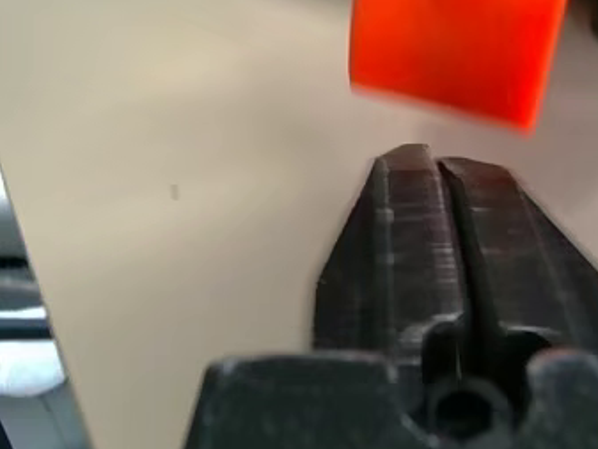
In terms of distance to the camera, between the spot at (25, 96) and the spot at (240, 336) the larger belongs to the spot at (25, 96).
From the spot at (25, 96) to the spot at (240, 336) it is 7 cm.
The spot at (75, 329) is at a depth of 13 cm.
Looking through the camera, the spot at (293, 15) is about 14 cm away.
